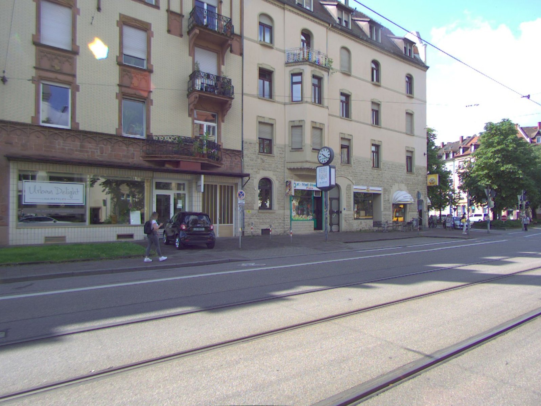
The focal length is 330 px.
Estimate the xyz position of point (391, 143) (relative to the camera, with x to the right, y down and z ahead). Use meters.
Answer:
(10.71, -5.09, 30.05)

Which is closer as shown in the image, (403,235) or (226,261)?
(226,261)

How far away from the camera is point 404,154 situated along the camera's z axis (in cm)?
3179

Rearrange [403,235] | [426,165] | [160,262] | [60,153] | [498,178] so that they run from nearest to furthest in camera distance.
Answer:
1. [160,262]
2. [60,153]
3. [403,235]
4. [426,165]
5. [498,178]

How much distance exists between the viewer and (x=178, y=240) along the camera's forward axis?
13623mm

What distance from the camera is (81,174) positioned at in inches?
626

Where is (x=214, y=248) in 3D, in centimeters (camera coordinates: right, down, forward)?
(-234, 182, 1387)

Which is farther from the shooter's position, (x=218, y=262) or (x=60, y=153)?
(x=60, y=153)

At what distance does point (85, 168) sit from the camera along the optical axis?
15315mm

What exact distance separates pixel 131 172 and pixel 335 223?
15.5m

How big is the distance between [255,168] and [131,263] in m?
12.2

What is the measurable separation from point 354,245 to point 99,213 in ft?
50.7

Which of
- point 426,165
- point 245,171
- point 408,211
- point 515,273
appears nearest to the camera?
point 515,273

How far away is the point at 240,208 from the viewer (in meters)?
20.3

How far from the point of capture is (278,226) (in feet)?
72.3

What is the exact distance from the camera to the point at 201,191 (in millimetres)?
19205

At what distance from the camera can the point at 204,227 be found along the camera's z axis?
1415cm

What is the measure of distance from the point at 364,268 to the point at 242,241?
8232mm

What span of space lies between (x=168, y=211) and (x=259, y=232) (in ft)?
19.3

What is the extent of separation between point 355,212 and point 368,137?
20.4 feet

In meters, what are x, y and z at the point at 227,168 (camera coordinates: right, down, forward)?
(-2.61, -2.00, 19.89)

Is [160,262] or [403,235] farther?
[403,235]

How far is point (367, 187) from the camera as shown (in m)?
27.7
